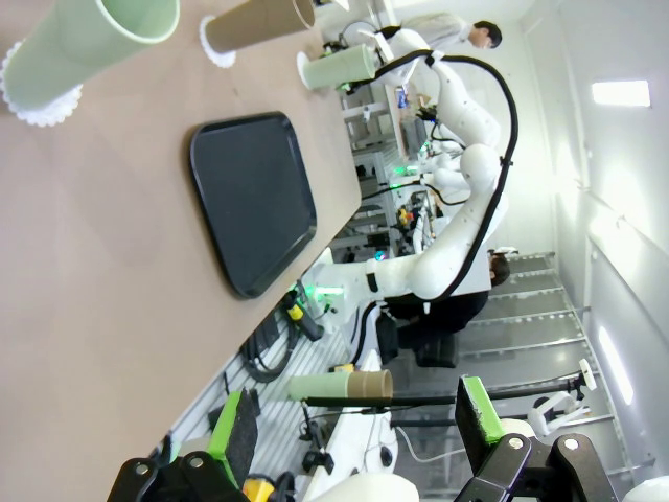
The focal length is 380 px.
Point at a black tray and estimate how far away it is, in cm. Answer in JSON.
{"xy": [247, 166], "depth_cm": 59.4}
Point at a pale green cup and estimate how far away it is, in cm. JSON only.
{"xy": [82, 37], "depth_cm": 17.8}
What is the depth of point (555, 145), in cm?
409.2
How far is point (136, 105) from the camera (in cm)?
38.0
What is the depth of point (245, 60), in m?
0.611
